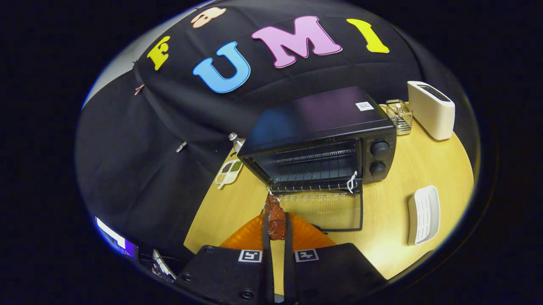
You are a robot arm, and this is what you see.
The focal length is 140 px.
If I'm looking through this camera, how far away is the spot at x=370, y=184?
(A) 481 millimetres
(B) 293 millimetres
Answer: (B)
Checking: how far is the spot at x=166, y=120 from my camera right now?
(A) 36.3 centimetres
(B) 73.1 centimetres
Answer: (B)
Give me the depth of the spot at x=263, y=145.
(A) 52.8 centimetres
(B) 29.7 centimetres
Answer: (B)
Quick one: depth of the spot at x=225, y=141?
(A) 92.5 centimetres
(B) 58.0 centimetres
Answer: (A)
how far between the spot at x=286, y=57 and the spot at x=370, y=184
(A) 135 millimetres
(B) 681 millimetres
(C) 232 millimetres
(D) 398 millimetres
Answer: (B)
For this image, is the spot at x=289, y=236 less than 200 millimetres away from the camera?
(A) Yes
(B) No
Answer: (A)
